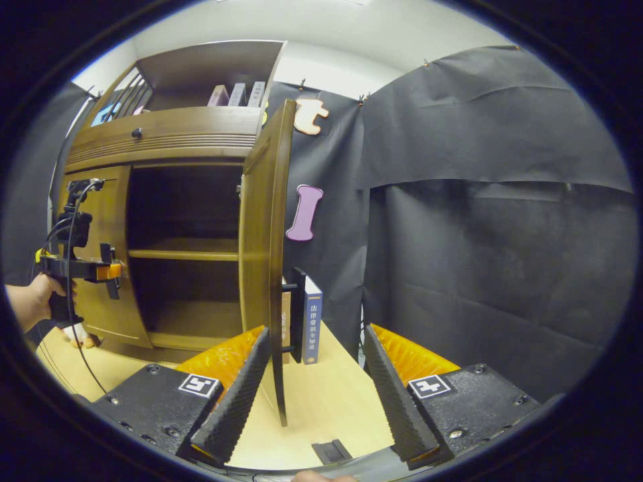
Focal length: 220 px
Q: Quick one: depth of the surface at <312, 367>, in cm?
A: 51.8 centimetres
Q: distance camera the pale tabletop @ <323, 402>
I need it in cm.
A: 37.0 centimetres
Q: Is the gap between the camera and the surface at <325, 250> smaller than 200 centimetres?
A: yes
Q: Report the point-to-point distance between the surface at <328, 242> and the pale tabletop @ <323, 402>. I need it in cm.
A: 87.3 centimetres
